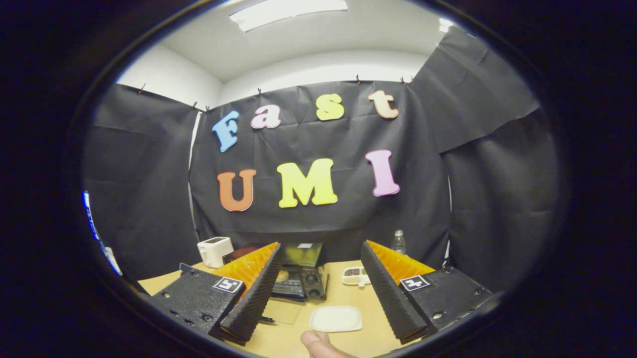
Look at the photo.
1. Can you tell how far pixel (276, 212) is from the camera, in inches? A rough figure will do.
37 inches.
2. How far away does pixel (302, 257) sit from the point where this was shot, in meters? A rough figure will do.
0.45 meters.
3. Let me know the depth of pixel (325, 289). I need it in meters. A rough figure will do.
0.42 meters.
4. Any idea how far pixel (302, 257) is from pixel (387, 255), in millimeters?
409 millimeters.
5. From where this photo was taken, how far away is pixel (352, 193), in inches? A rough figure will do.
36 inches.
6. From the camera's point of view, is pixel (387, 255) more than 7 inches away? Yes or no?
No.
